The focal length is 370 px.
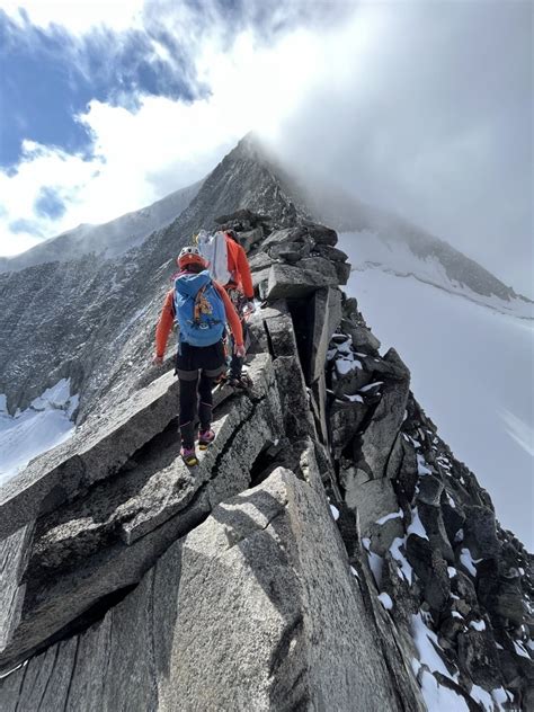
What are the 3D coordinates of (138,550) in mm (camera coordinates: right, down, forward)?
(-1407, 2120, 3996)

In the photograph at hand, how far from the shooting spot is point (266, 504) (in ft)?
13.0

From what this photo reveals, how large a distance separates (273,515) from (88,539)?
206cm

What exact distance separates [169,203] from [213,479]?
251ft

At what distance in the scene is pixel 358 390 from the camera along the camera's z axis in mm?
11328

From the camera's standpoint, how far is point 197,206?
51.3 m

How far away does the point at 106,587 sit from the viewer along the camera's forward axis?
3945 millimetres

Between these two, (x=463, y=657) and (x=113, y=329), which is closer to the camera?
(x=463, y=657)

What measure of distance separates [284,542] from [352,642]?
142cm

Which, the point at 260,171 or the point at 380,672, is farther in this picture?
the point at 260,171

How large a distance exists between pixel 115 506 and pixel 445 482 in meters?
13.4

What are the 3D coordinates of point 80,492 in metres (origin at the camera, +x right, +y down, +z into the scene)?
(-2.31, 1.70, 4.54)

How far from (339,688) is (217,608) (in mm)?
1288

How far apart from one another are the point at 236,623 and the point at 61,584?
2.00 meters

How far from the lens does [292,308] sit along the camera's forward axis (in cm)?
1122

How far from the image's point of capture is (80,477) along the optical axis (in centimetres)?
458

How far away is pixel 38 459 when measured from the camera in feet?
18.5

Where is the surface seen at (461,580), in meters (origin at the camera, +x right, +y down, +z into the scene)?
(5.57, 6.44, 10.50)

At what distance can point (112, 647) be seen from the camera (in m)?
3.82

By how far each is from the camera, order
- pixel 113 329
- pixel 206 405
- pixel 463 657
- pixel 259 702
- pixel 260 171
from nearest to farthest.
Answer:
pixel 259 702 → pixel 206 405 → pixel 463 657 → pixel 113 329 → pixel 260 171

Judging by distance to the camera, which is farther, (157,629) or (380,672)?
(380,672)

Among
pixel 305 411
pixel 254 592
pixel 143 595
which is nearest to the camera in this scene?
pixel 254 592

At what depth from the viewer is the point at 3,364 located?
51938 mm
